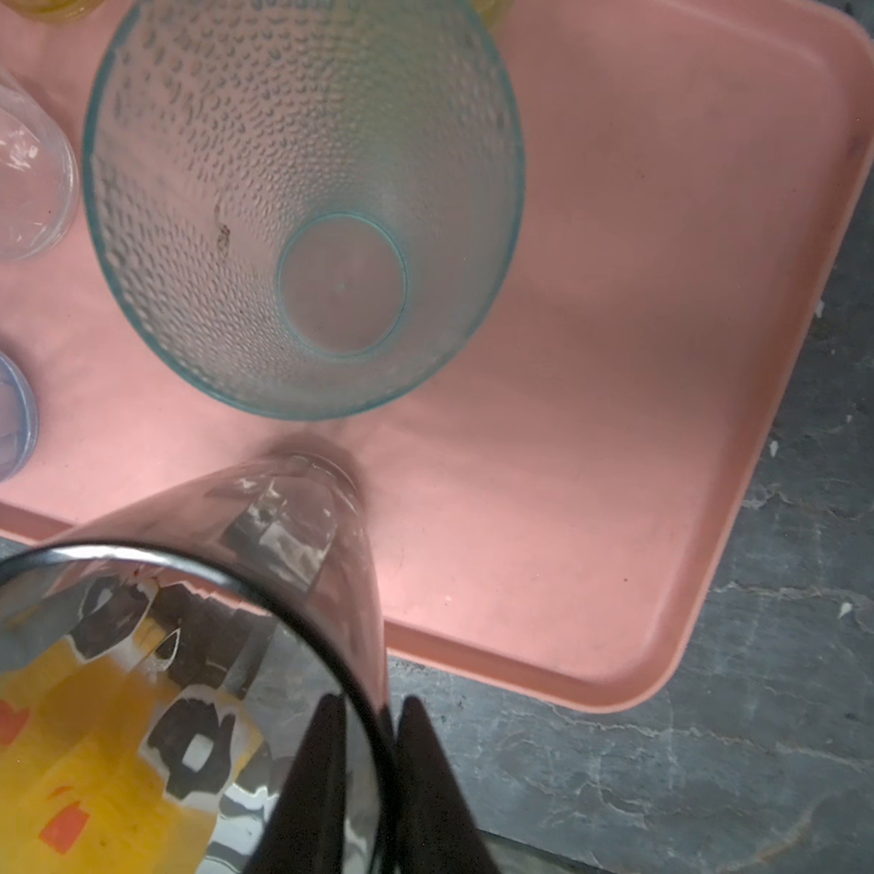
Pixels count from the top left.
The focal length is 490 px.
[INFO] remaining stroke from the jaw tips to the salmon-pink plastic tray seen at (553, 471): 5 inches.
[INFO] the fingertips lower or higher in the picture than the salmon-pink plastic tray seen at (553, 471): Lower.
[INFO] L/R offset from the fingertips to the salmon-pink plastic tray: 3 inches to the right.
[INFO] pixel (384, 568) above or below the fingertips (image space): Above.
